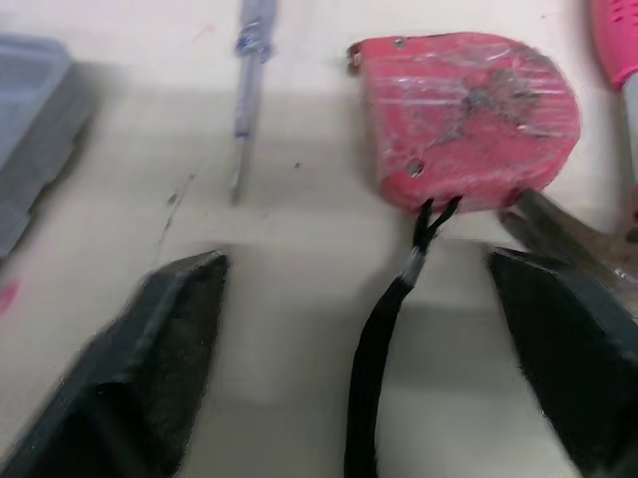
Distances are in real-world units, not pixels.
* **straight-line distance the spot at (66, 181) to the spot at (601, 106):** 16.4 centimeters
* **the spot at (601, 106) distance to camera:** 11.9 centimeters
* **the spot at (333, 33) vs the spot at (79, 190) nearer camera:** the spot at (79, 190)
